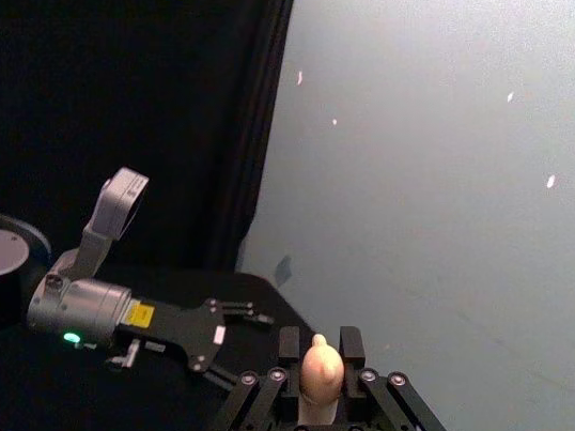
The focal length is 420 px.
**Question:** From where this photo was taken, how far away is pixel <479, 132>?
**Answer:** ~510 mm

**Question:** Estimate how far from the lens pixel <417, 154> is.
**Answer:** ~598 mm

**Question:** What's the range from the camera to pixel <125, 4>?
**Answer:** ~836 mm

**Question:** What distance is pixel <420, 365> from the camera at?
**Answer:** ~554 mm

**Question:** Who is nearer to the camera, pixel <369, 16> or pixel <456, 58>?
**Answer:** pixel <456, 58>

**Question:** Estimate the distance between the camera and pixel <293, 74>.
**Answer:** ~959 mm

